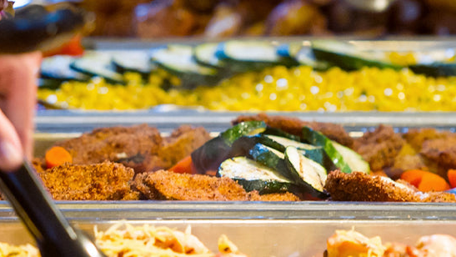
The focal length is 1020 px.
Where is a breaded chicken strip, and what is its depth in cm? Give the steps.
Pixel: (377, 189)
Endpoints: (326, 183), (453, 199)
Apparent size = sqrt((453 - 326)^2 + (199 - 183)^2) = 128 px
Actual size: about 8.2 cm
Distance = focal length * actual size / apparent size = 1020 * 8.2 / 128 = 65.3 cm
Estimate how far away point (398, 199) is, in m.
0.650
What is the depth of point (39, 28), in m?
0.411
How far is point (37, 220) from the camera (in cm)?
48.4
